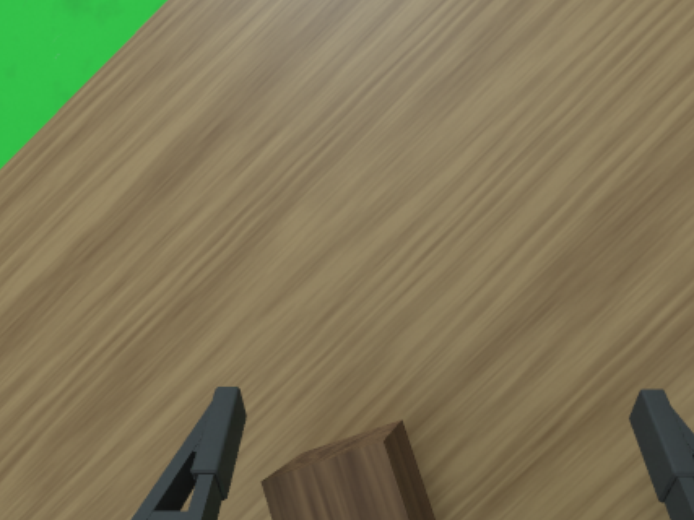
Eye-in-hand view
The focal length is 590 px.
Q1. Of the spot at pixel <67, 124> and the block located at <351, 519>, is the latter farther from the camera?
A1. No.

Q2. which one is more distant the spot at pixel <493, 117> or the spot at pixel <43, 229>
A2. The spot at pixel <43, 229>.

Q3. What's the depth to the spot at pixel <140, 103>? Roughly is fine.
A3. 0.20 m.

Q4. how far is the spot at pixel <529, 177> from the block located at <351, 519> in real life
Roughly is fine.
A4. 0.10 m.

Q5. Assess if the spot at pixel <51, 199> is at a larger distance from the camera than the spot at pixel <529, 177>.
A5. Yes.

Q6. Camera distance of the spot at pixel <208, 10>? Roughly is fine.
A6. 0.19 m.

